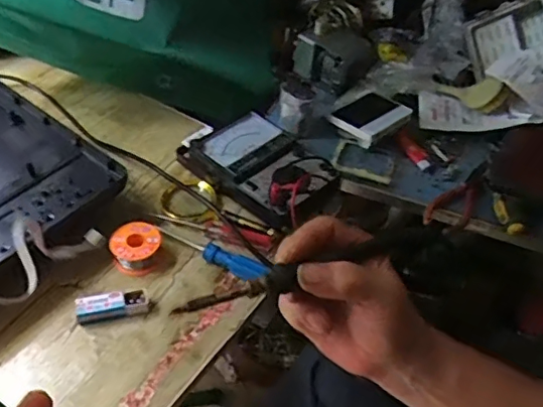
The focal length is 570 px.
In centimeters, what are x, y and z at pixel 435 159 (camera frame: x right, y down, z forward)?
(23.1, -6.2, 80.7)

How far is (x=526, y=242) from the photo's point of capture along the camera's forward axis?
0.720 metres

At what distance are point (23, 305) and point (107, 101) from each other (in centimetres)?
35.6

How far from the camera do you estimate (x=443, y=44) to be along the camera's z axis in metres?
0.858

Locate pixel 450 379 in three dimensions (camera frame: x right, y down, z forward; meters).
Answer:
(0.131, 0.129, 0.421)

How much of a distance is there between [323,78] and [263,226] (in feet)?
1.079

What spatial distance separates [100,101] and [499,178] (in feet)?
1.873

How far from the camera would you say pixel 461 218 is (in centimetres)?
74.1

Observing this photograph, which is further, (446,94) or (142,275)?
(446,94)

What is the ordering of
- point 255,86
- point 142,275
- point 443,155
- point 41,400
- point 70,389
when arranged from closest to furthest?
point 41,400 < point 70,389 < point 142,275 < point 443,155 < point 255,86

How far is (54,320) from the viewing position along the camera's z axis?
578 mm

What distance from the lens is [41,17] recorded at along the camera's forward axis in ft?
2.246

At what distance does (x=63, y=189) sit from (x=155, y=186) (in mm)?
121

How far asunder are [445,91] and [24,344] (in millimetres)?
668

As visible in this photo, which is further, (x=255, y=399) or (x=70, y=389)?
(x=255, y=399)

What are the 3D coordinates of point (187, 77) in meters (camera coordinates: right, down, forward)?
(-0.126, -0.190, 0.850)

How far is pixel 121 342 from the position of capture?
1.838ft

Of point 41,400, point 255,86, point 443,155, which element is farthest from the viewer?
point 255,86

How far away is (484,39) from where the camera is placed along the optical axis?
904 millimetres

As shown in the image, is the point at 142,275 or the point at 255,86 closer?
the point at 142,275

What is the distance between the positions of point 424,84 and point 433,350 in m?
0.553

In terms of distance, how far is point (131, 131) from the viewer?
796mm

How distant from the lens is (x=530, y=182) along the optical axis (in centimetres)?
78.0
